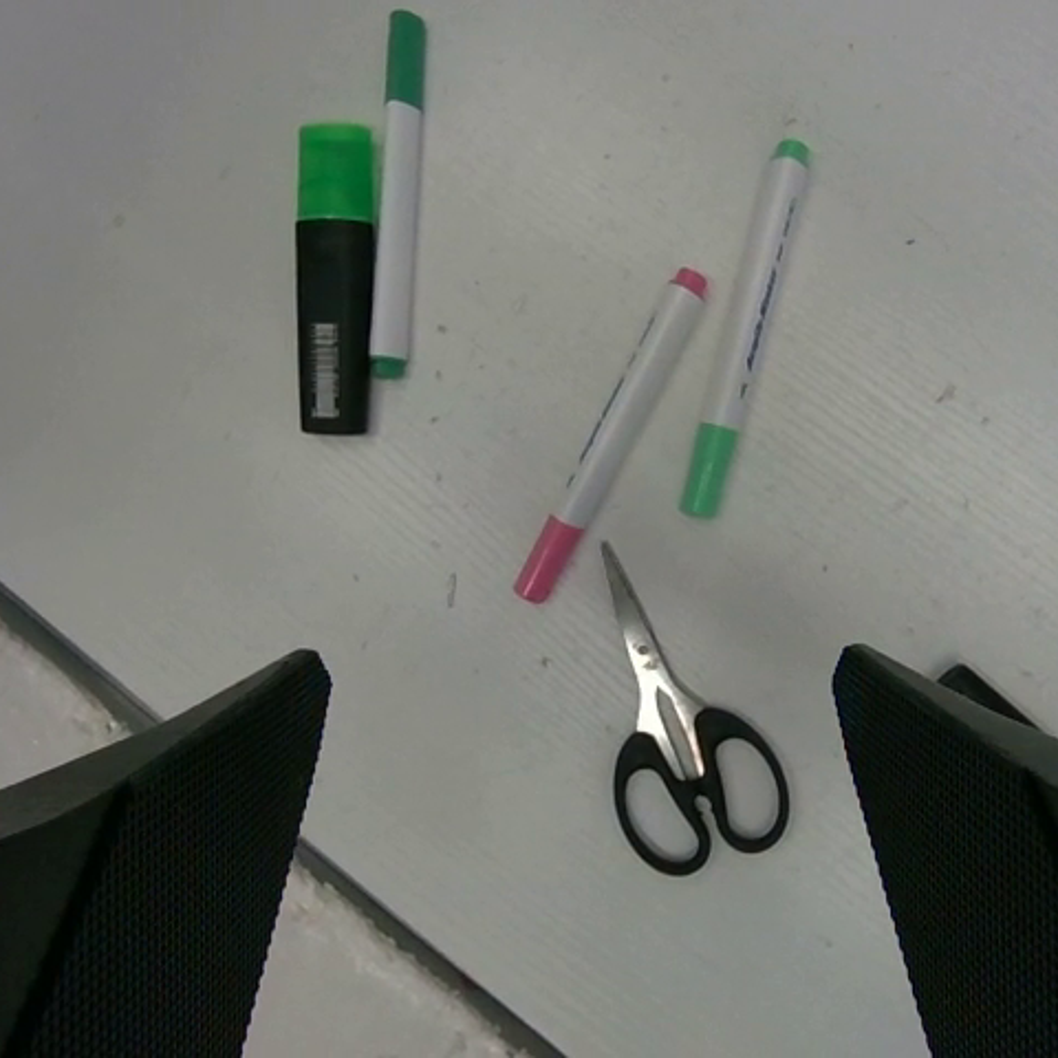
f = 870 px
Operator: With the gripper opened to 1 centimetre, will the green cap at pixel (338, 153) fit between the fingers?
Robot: nope
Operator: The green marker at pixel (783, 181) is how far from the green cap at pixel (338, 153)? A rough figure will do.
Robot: roughly 15 centimetres
